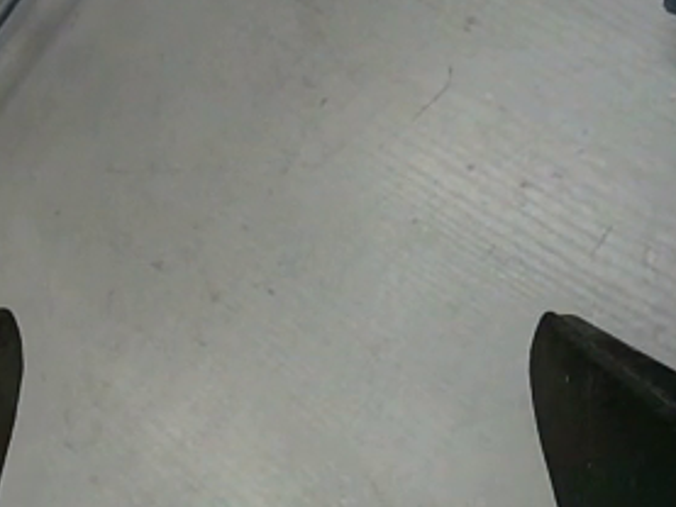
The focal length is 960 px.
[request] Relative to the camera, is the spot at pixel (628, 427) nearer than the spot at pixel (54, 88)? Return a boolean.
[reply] True
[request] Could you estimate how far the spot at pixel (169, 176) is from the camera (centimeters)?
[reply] 33
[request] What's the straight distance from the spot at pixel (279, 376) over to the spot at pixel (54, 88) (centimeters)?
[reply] 14
